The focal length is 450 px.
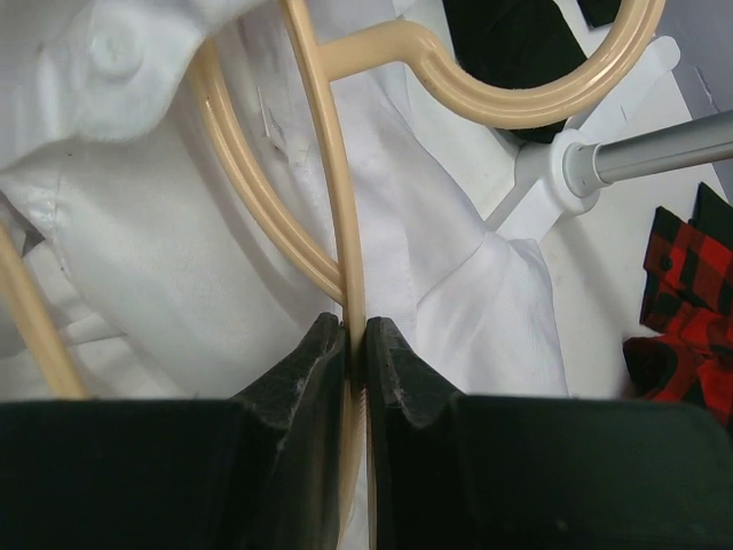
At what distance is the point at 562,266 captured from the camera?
0.316 metres

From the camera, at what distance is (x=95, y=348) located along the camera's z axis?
15.9 cm

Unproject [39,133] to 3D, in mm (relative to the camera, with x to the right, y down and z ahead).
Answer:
(-89, -38, 122)

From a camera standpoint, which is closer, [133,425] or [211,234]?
[133,425]

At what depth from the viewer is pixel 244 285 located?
150mm

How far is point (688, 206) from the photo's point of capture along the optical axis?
41.1 cm

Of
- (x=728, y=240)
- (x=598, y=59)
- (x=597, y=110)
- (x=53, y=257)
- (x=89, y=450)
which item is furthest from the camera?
(x=728, y=240)

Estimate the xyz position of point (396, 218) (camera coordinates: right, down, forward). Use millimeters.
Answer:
(13, -20, 169)

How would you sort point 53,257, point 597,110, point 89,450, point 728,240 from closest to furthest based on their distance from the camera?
point 89,450
point 53,257
point 597,110
point 728,240

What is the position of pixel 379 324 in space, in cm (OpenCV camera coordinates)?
(0.5, 1.6, 13.4)

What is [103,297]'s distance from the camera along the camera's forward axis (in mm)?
141

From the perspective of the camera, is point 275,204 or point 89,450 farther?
point 275,204

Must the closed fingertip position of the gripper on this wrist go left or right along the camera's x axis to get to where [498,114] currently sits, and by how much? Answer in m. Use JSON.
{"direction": "right", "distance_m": 0.038}

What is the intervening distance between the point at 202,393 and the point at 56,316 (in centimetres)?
5.4

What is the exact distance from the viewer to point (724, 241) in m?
0.416

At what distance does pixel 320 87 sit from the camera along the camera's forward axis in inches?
4.59

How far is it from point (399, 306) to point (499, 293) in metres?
0.050

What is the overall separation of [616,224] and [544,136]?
4.57 inches

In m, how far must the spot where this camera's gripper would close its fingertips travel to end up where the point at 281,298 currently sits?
0.027

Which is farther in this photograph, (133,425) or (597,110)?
(597,110)

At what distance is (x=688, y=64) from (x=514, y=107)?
444mm

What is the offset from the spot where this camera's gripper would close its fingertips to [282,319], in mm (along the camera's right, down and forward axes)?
(-25, -2, 5)

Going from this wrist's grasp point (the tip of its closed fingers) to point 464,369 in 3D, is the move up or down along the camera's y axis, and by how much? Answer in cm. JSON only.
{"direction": "down", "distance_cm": 2.3}

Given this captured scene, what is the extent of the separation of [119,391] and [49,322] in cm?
3.8

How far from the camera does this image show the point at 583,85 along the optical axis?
0.115 m

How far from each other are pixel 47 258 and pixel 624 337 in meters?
0.368

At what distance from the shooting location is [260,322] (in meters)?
0.153
